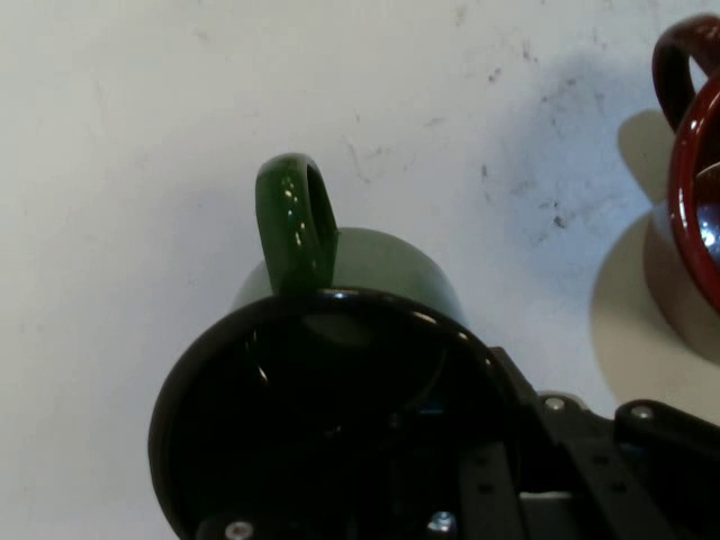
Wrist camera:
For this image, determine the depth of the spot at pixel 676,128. Depth: 0.247 m.
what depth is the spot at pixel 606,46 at Close to 0.281 m.
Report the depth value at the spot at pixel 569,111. Around 0.280 m.
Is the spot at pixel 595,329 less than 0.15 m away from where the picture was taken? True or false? false
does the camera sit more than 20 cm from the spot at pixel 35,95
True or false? true
